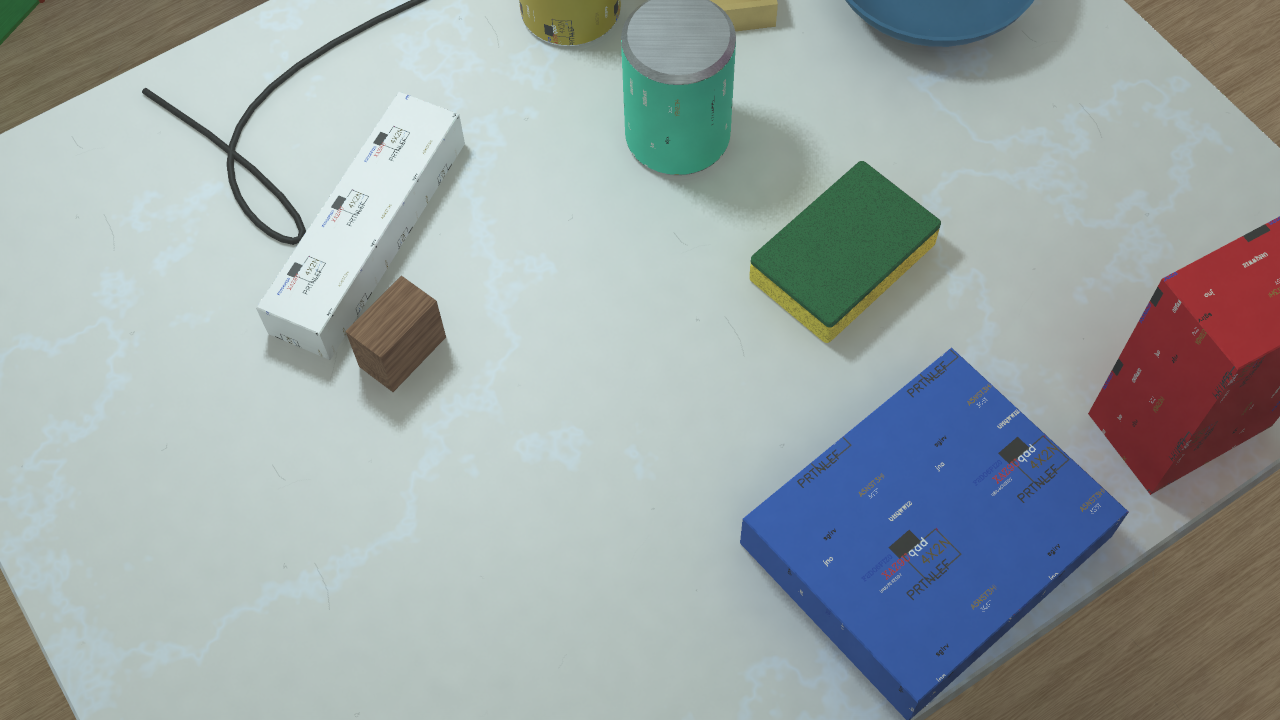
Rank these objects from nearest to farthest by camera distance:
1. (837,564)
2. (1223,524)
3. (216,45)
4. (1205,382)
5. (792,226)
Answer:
(1205,382) → (837,564) → (792,226) → (216,45) → (1223,524)

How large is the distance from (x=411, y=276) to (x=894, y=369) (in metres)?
0.326

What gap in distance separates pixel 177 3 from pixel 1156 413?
1.745 metres

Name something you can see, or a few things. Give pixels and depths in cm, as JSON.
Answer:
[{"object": "box", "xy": [362, 226], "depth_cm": 102.8}]

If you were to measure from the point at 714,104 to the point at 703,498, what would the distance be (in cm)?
25.8

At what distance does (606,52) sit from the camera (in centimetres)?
113.7

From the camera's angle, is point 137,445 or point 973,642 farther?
point 137,445

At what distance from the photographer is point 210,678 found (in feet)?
3.039

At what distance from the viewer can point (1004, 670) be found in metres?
1.787

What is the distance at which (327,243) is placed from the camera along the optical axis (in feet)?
3.356

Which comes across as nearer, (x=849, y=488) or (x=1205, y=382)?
(x=1205, y=382)

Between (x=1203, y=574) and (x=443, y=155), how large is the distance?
3.838ft

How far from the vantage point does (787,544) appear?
915 millimetres

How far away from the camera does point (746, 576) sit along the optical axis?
0.950 metres

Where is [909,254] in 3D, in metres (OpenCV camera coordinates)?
(0.176, -0.069, 1.024)

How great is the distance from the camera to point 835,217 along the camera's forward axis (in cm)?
103.5

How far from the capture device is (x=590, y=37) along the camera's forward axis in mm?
1132

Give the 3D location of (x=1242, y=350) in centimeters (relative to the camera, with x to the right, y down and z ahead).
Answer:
(31.7, -0.5, 82.4)
